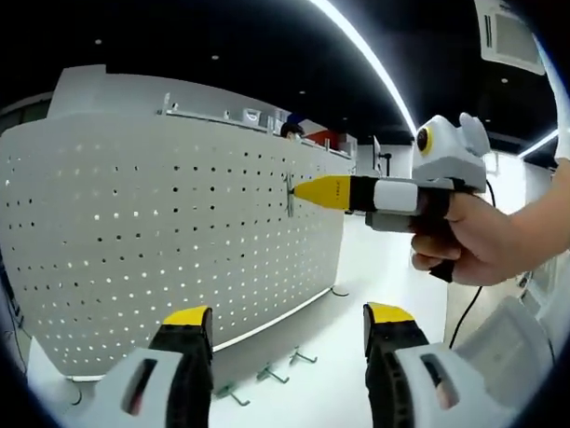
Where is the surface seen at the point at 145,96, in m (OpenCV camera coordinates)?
(-1.850, -1.564, 1.773)

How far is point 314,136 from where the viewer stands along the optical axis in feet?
13.824

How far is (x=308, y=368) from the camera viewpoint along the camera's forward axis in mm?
255

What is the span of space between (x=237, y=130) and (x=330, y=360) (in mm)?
408

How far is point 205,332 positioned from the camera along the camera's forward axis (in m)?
0.079

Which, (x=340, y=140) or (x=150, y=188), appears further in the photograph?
(x=340, y=140)

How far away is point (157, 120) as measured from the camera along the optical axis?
177 millimetres

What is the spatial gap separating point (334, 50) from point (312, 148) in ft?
8.244

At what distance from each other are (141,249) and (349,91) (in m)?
3.702

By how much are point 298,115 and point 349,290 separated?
402.0cm

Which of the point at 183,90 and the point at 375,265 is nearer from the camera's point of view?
the point at 375,265

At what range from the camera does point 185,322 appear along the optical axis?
7.9 cm

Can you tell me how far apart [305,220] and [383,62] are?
109.37 inches

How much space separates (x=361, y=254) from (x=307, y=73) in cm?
276.8

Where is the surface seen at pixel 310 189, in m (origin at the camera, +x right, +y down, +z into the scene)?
(0.020, -0.019, 0.156)

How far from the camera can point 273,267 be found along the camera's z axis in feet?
1.165

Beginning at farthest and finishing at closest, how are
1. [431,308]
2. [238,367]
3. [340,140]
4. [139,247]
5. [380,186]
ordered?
1. [340,140]
2. [431,308]
3. [238,367]
4. [139,247]
5. [380,186]

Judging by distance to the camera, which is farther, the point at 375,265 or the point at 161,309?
the point at 375,265

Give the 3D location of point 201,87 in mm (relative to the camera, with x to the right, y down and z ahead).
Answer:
(-1260, -1915, 2334)

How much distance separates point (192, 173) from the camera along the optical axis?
0.736 feet

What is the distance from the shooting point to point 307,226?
41.0 cm

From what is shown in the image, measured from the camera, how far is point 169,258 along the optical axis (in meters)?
0.216

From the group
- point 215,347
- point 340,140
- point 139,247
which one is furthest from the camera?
point 340,140
